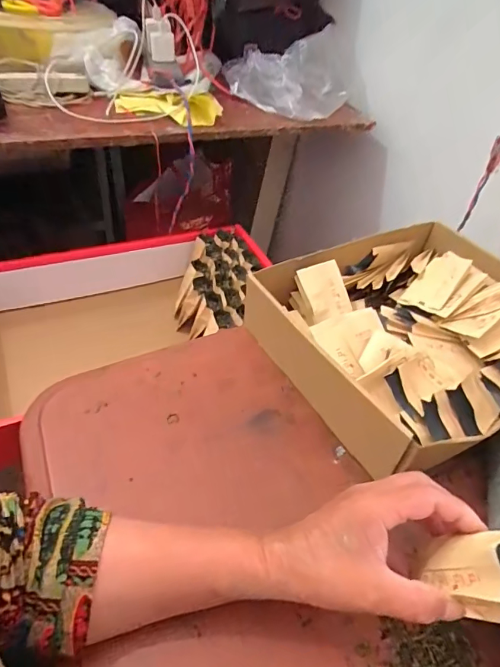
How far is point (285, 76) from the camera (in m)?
0.783
